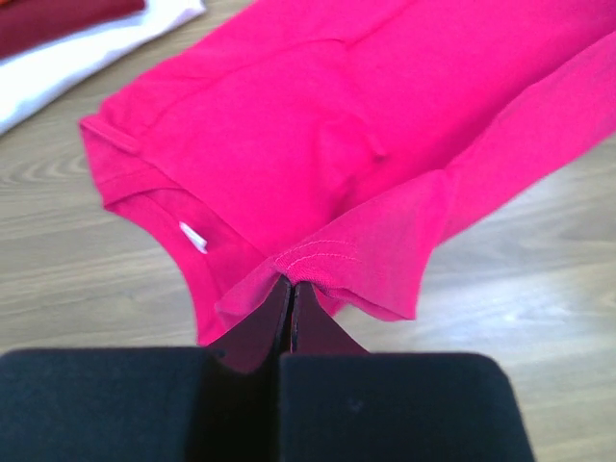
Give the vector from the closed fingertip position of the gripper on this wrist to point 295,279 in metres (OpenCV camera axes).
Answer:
(0.001, -0.003, -0.011)

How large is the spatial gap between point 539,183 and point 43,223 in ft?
1.51

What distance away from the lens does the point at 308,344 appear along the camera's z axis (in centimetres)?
8.1

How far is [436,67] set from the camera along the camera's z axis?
33.0 centimetres

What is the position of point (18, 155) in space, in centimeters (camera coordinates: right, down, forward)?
(-27.5, -7.5, 35.1)

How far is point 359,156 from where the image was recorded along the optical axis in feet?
1.10

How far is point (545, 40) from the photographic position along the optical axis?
1.083 feet

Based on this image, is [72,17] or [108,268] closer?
[72,17]

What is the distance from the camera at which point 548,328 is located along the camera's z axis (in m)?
0.34

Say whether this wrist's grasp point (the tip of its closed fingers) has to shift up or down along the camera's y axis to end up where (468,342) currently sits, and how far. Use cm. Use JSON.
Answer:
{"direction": "down", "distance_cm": 7.9}

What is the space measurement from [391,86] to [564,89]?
0.463 ft

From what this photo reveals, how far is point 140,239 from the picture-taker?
35.0cm

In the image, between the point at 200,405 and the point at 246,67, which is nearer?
the point at 200,405

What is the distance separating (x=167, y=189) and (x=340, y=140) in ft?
0.54

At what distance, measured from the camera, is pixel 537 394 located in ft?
1.12

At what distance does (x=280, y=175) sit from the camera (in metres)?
0.34

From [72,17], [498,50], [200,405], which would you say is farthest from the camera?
[498,50]

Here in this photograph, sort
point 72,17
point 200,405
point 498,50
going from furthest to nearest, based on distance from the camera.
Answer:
point 498,50 > point 72,17 > point 200,405

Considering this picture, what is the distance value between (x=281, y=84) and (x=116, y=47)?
14.5 cm

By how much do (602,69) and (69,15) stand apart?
431 mm

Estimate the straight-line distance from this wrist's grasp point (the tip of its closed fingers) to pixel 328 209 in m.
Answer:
0.19

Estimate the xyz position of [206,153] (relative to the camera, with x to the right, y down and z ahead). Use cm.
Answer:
(-9.4, -7.4, 34.1)

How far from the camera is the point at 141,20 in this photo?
0.32m

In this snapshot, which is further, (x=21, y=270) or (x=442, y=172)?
(x=21, y=270)

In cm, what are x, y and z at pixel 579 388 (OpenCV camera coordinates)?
(24.7, 14.0, 34.2)

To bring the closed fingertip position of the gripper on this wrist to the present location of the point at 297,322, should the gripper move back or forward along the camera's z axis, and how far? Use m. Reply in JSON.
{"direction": "back", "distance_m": 0.054}

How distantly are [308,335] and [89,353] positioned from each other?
0.187ft
